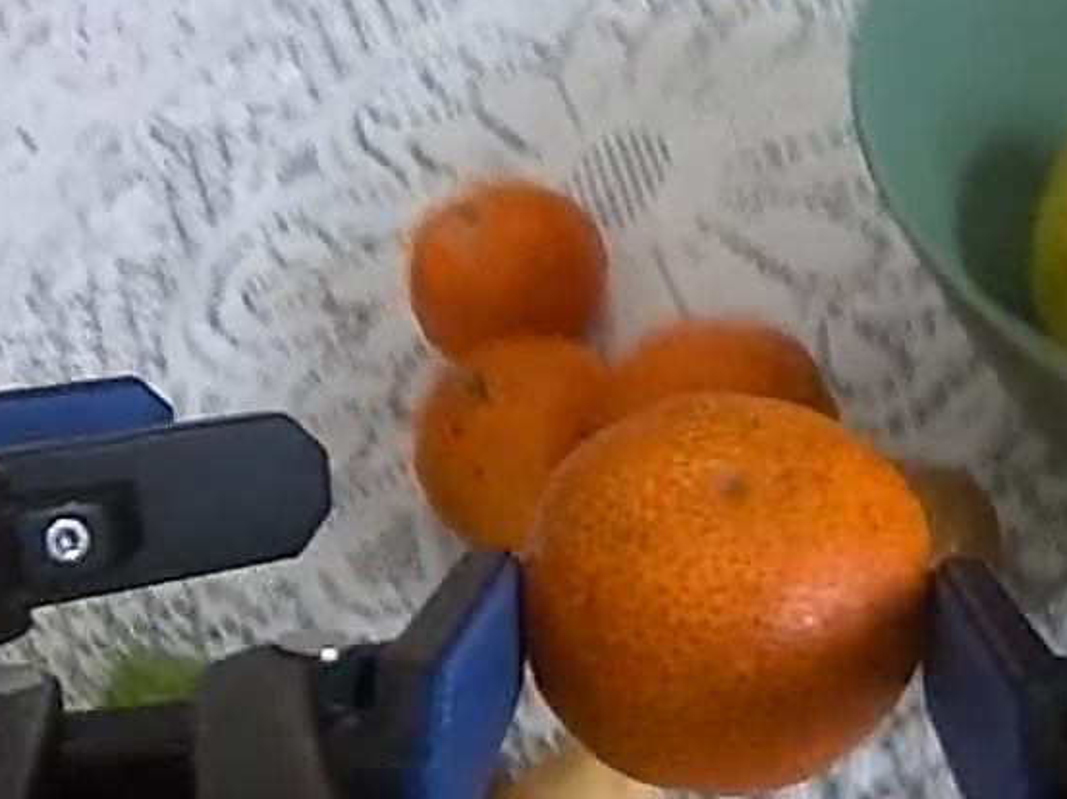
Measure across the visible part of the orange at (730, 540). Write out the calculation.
Physical span ≈ 3.9 cm
Edge pixels: (706, 792), (744, 399)
Span in the image = √((744 - 706)² + (792 - 399)²) = 395 px
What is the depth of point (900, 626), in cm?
13.2
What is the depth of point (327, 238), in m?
0.382
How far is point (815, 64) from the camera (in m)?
0.369
